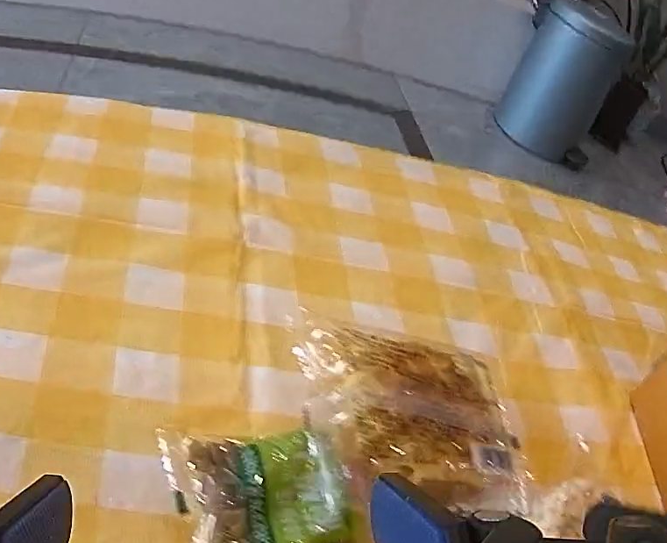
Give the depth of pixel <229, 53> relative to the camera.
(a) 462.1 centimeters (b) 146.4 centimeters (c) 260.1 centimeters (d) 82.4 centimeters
b
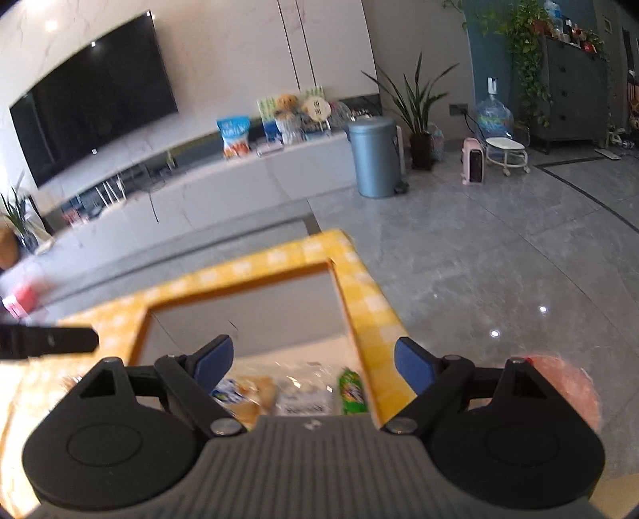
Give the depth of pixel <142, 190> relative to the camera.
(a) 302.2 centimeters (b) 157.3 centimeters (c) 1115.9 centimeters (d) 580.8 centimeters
b
